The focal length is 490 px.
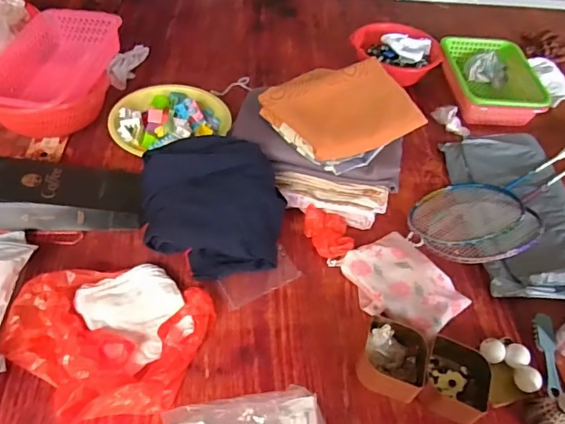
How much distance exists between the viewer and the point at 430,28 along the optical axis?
1659 millimetres

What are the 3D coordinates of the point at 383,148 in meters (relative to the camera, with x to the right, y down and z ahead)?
(0.191, -0.120, 0.933)

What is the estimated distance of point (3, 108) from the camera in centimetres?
97.4

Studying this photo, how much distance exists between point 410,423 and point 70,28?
1098mm

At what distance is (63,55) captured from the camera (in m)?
1.16

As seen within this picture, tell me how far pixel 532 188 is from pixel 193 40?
3.127ft

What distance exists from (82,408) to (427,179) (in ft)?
2.58

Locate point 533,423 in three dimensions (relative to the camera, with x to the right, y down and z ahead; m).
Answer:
(0.382, 0.321, 0.749)

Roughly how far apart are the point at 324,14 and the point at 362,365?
1141 millimetres

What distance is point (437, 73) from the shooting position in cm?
137.1

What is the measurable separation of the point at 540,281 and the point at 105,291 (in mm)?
760

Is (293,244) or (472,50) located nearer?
(293,244)

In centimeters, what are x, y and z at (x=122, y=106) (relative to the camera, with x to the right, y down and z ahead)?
(-35.4, -23.3, 109.1)

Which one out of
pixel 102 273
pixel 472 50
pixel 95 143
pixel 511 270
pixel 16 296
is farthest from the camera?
pixel 472 50

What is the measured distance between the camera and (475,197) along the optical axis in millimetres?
1036

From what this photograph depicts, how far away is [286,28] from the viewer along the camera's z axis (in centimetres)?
146.1

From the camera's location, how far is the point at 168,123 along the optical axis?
1.05m

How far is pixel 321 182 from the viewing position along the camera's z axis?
3.084 ft

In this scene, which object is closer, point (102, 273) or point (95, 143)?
point (102, 273)

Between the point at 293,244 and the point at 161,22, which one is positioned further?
the point at 161,22

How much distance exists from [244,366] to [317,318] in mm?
150

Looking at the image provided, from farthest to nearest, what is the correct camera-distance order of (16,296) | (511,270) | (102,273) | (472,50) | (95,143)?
(472,50), (95,143), (511,270), (102,273), (16,296)

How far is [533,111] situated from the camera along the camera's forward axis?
1204mm
